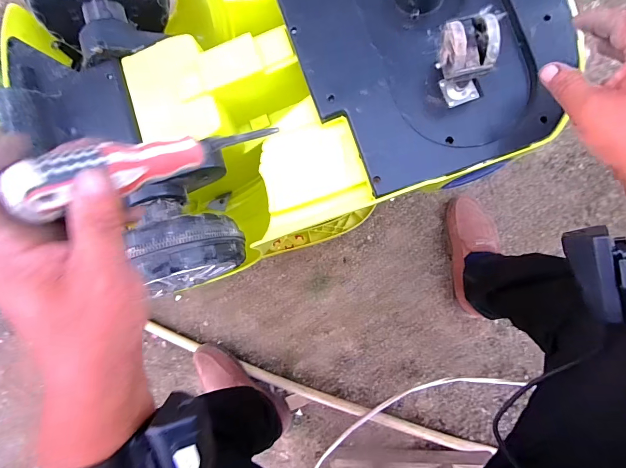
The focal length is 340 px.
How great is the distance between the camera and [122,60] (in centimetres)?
43.4

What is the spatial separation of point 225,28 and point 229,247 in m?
0.334

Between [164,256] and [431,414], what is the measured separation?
2.177 feet

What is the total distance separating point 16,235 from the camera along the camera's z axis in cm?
17.7

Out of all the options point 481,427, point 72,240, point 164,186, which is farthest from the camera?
point 481,427

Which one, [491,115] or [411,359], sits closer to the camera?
[491,115]

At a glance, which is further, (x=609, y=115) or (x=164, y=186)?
(x=164, y=186)

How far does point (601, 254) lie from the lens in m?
0.254

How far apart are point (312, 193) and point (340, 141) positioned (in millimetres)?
67

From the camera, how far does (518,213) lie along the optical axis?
2.420ft

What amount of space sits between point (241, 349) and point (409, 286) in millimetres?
417

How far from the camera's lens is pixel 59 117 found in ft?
1.385

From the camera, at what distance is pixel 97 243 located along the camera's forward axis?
189mm

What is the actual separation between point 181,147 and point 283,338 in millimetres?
634

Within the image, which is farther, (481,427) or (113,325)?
(481,427)

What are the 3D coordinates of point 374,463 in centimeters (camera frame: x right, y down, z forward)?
(13.0, 48.9, 72.1)

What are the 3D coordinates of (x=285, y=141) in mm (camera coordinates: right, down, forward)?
(-32, -107, 395)

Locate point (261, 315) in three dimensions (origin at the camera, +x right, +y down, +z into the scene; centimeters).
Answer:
(-12.1, 19.4, 80.2)

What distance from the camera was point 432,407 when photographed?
2.389 feet

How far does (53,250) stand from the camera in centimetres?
18.5

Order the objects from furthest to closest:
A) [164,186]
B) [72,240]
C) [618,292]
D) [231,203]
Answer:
[231,203]
[164,186]
[618,292]
[72,240]

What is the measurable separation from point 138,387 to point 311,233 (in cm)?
53.2

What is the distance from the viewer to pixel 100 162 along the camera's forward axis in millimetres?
196
